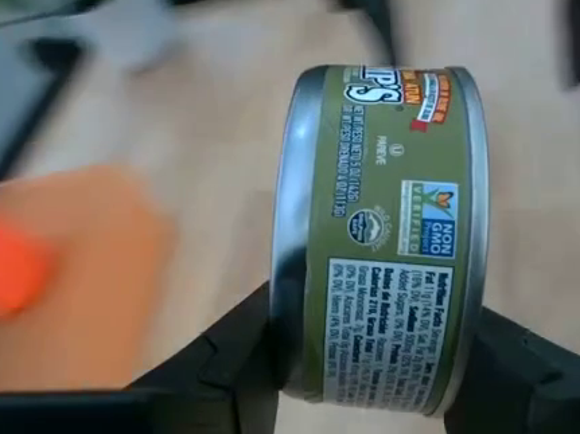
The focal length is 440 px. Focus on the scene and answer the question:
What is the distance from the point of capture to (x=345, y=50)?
38.6 centimetres

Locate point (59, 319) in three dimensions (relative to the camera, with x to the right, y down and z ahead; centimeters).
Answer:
(-17.7, 7.9, 34.2)

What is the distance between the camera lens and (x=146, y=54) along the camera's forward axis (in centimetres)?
48.2

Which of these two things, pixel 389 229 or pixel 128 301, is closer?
pixel 389 229

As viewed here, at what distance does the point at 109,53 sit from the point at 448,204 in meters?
0.487

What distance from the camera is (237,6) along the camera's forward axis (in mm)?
491

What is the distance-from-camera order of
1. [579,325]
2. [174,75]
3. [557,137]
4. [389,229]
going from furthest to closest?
[174,75], [557,137], [579,325], [389,229]

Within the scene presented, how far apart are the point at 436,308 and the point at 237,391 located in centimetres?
3.5

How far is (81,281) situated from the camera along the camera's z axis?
355 mm

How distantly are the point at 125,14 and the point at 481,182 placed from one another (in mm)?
466

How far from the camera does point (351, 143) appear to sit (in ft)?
0.247

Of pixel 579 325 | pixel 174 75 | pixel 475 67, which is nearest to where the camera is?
pixel 579 325

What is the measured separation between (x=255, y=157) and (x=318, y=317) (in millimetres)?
292

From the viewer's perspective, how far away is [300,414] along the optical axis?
0.241 meters

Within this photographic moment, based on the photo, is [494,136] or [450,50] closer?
[494,136]

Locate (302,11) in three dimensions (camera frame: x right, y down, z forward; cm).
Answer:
(1.3, -20.8, 44.0)

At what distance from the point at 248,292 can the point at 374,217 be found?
232 millimetres

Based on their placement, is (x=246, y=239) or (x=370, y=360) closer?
(x=370, y=360)

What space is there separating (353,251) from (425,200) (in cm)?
1.5

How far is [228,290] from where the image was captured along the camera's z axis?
30.1 centimetres

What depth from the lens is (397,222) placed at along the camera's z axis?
0.071 meters

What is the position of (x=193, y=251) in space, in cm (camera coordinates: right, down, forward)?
(-7.2, 2.6, 33.0)

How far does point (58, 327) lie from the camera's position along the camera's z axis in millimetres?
338
